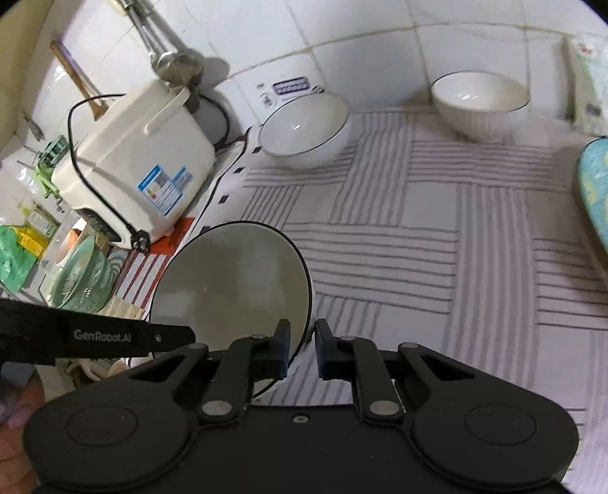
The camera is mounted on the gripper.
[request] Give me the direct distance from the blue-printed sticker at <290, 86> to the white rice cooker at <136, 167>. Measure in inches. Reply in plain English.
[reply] The distance of the blue-printed sticker at <290, 86> from the white rice cooker at <136, 167> is about 10.5 in.
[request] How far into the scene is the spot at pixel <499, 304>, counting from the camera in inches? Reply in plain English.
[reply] The spot at pixel <499, 304> has a depth from the camera of 6.6 in.
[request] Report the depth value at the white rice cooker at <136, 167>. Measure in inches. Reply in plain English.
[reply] Along the camera's viewing axis, the white rice cooker at <136, 167> is 13.2 in out.
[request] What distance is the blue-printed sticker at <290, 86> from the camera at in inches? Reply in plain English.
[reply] Judging by eye, the blue-printed sticker at <290, 86> is 15.4 in from the camera.
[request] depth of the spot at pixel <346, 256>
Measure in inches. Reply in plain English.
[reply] The z-distance from the camera to the spot at pixel <346, 256> is 10.0 in.
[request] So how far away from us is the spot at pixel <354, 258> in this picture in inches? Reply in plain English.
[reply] The spot at pixel <354, 258> is at a depth of 9.8 in.
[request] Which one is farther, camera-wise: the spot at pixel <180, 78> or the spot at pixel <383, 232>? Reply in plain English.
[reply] In this photo, of the spot at pixel <180, 78> and the spot at pixel <383, 232>, the more distant one is the spot at pixel <180, 78>.
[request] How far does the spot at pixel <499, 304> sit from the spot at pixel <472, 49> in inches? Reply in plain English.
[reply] The estimated distance from the spot at pixel <499, 304> to the spot at pixel <472, 49> is 12.5 in.
